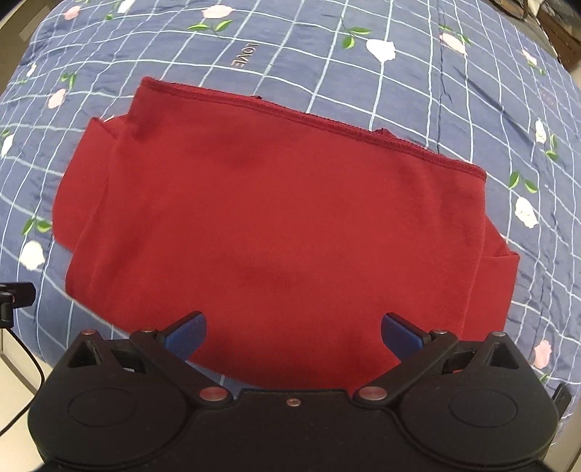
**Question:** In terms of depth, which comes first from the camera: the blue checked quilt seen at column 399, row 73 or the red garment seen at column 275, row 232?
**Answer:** the red garment

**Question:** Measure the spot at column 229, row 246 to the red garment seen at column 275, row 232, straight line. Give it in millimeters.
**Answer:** 41 millimeters

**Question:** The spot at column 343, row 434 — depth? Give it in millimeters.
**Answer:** 44 millimeters

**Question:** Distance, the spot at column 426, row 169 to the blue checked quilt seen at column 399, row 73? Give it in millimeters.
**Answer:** 152 millimeters

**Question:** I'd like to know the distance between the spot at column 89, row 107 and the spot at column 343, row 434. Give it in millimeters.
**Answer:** 455 millimeters

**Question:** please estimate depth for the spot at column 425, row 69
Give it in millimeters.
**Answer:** 280 millimeters

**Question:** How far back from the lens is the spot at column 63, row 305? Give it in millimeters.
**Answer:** 237 millimeters

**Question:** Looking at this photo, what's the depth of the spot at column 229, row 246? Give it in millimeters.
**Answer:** 226 millimeters

